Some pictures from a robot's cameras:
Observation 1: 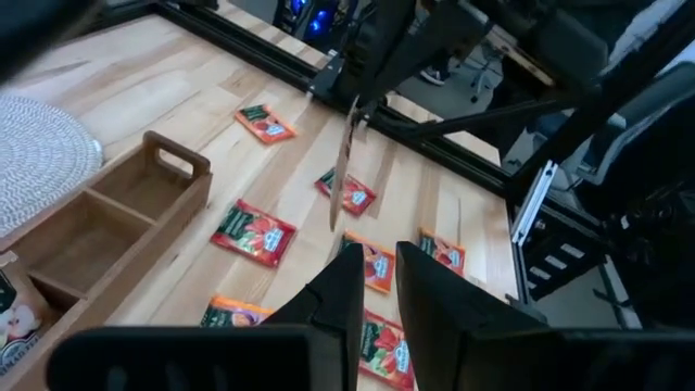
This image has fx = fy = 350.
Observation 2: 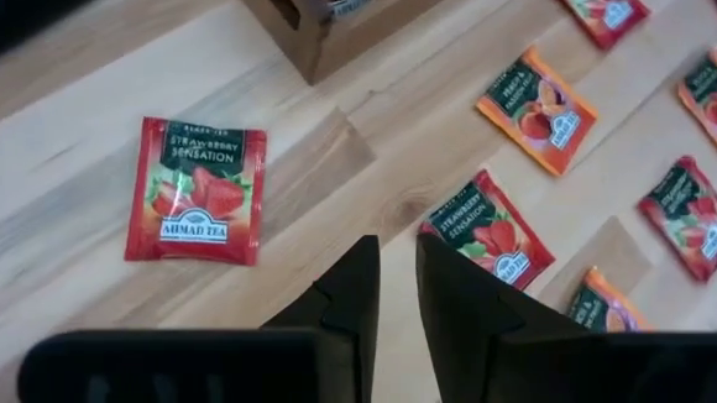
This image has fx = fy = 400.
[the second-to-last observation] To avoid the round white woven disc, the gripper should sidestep right.
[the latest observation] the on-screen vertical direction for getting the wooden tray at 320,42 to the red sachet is down
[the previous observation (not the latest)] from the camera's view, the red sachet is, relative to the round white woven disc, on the right.
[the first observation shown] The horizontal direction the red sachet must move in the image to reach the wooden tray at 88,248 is left.
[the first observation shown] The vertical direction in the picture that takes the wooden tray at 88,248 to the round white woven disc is up.
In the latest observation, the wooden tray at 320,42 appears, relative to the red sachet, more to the right.
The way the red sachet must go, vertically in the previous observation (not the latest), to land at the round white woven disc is up.
